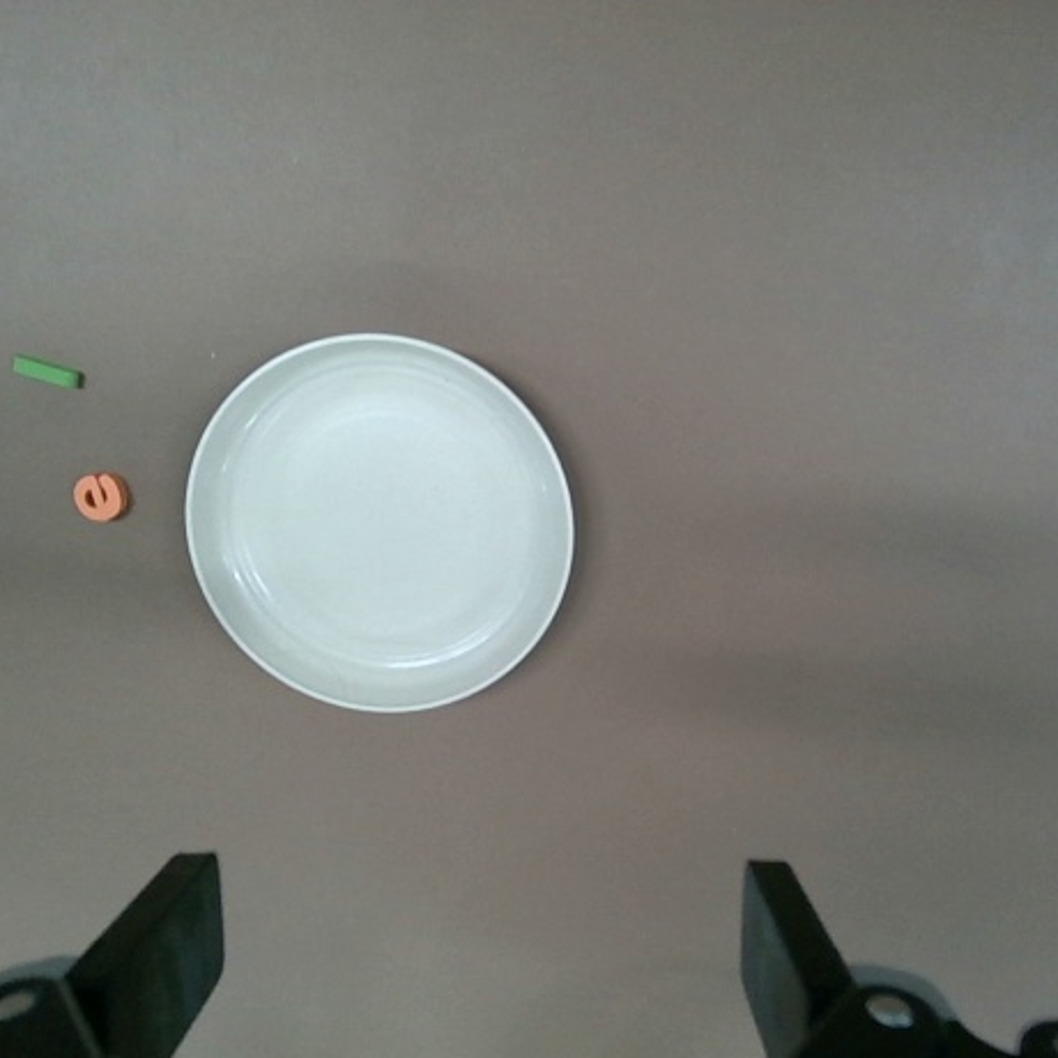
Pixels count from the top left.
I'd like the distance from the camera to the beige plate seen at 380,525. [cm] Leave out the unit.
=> 47.5
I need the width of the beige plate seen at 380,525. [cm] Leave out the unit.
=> 19.9
